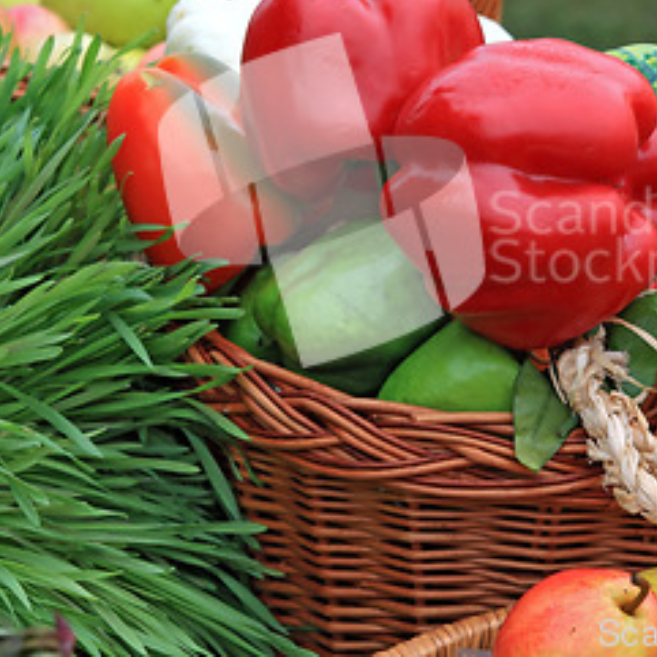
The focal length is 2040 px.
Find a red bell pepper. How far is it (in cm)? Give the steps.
Location: (535, 186)
Opposite edges: (524, 42), (546, 344)
Apparent span = sqrt((546 - 524)^2 + (344 - 42)^2) = 303 px
Actual span: about 10.8 cm
Distance from the camera = focal length * actual span / apparent span = 2040 * 10.8 / 303 = 72.7 cm
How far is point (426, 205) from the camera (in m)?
0.73
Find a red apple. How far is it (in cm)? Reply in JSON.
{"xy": [584, 617], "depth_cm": 68.5}
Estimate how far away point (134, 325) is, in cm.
74.7
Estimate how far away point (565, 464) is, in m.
0.73
